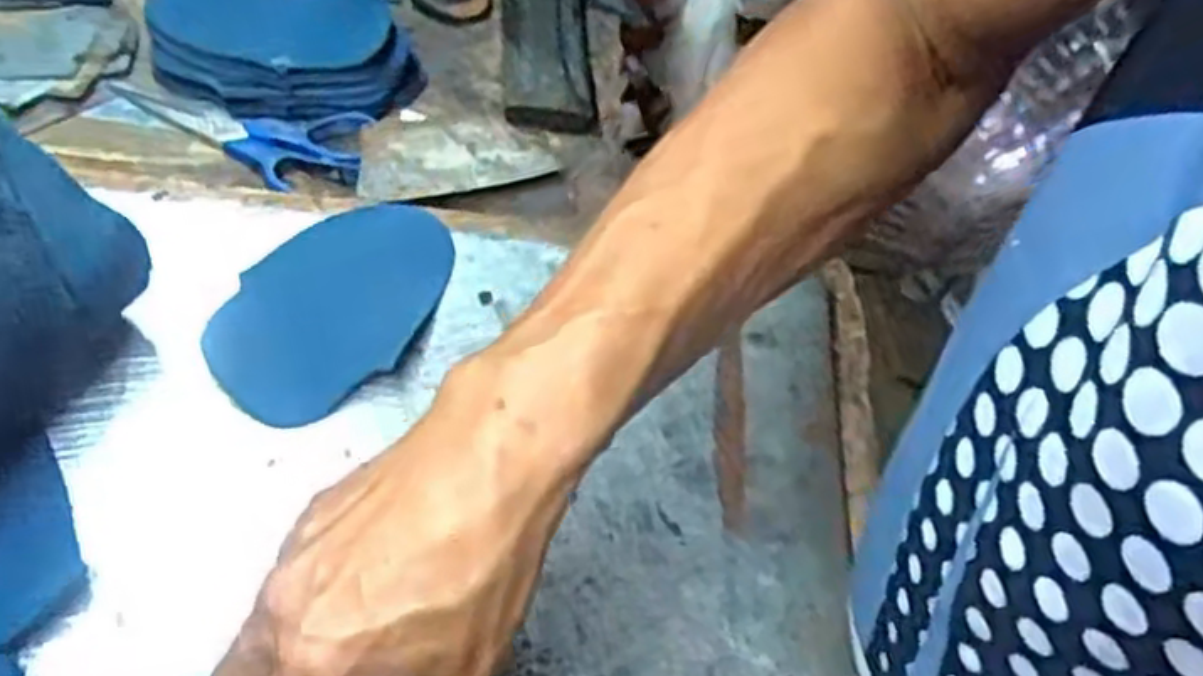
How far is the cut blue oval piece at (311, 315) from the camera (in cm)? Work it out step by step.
Endpoints: (220, 388), (447, 228)
Actual span ≈ 13.2 cm
Span in the image = √((447 − 220)² + (388 − 228)²) = 278 px
Focal length ≈ 1070 px
Depth = focal length × actual span / span in the image = 1070 × 13.2 / 278 = 50.8 cm
